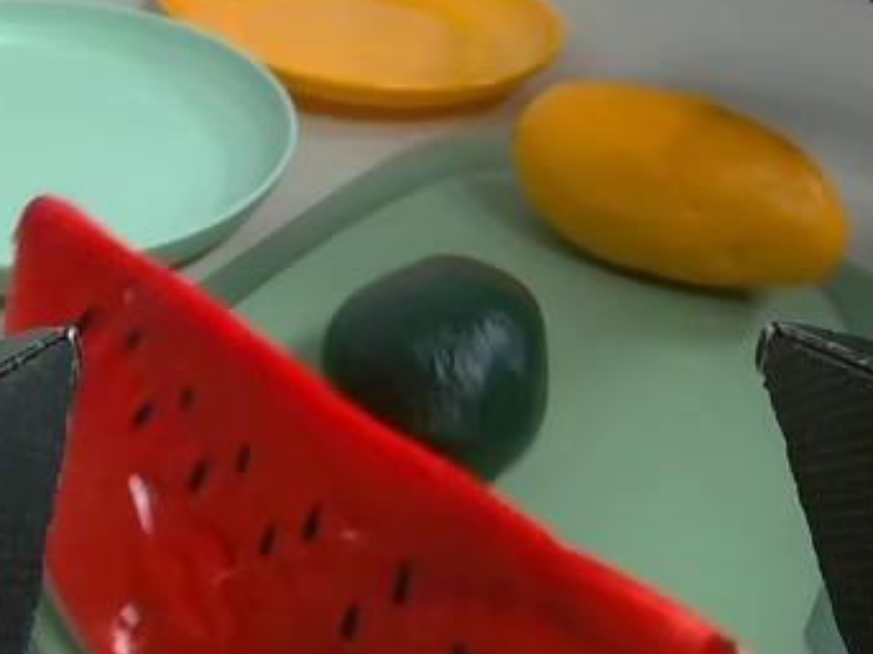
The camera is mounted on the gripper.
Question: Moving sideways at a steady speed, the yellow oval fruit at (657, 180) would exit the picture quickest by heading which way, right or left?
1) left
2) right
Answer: 2

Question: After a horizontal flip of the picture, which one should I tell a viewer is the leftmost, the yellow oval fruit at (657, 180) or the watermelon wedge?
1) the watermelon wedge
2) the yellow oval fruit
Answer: 2

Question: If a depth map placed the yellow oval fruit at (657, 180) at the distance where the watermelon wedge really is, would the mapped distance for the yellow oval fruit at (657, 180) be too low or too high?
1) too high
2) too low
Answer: 2

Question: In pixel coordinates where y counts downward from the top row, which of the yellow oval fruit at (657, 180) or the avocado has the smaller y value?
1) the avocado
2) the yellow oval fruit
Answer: 2

